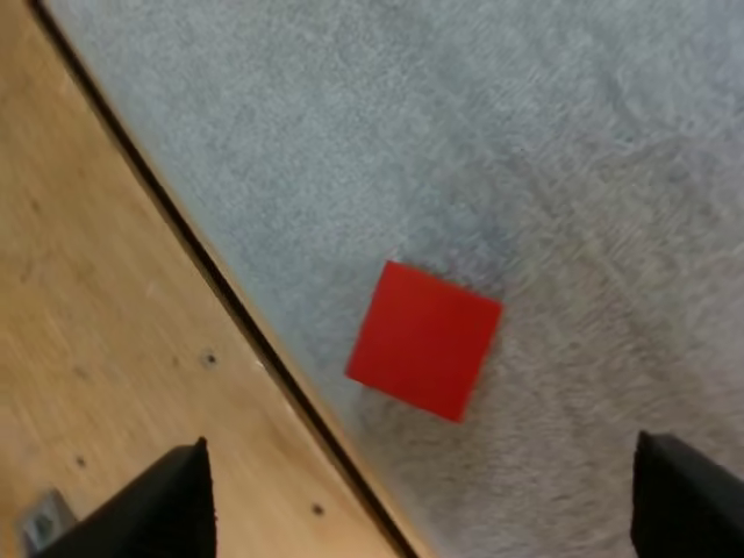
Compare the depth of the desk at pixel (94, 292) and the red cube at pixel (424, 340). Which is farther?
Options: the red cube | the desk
the desk
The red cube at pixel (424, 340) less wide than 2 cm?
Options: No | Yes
No
